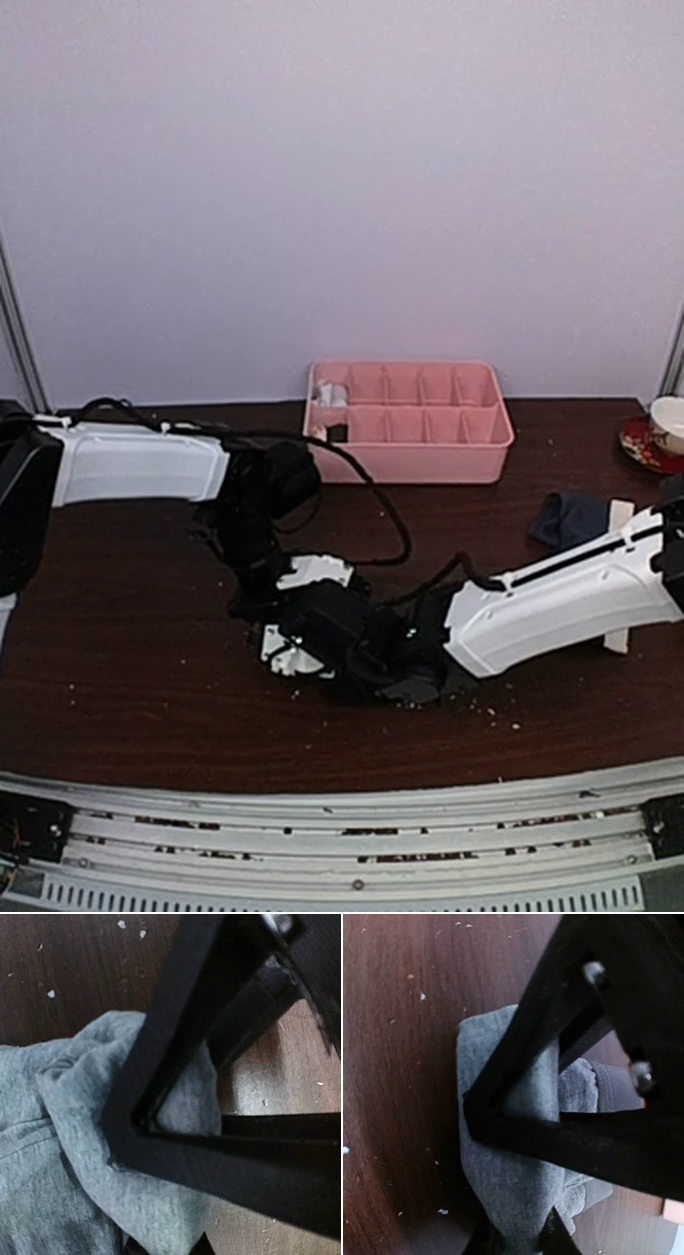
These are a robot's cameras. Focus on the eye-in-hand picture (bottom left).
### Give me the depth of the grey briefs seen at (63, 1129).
6.4 centimeters or so.

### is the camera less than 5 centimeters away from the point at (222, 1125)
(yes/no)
No.

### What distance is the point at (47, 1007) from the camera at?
The point at (47, 1007) sits about 9.1 centimeters away.

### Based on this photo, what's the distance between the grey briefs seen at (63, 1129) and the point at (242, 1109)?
Estimated: 7.6 centimeters.

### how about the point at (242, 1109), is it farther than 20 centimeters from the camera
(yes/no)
No.

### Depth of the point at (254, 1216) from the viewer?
About 11.7 centimeters from the camera.

